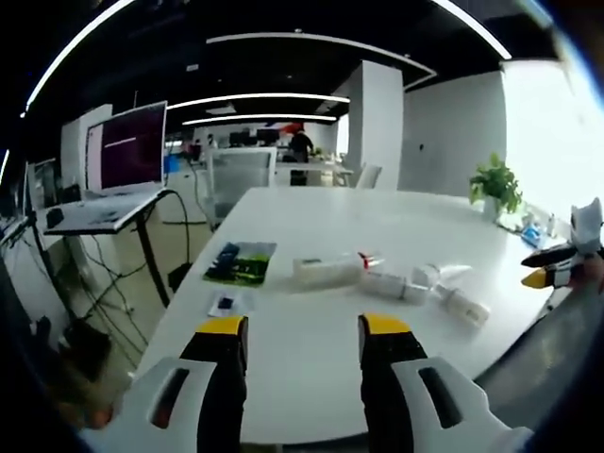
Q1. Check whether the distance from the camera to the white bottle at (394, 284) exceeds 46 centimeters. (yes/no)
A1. No

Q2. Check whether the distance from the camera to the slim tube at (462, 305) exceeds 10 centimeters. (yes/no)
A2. Yes

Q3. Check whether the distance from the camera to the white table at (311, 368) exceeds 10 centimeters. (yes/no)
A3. Yes

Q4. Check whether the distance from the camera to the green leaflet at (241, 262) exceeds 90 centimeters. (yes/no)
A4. No

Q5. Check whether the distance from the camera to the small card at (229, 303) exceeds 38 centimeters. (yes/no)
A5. No

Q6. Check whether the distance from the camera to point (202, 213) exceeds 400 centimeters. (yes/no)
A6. No

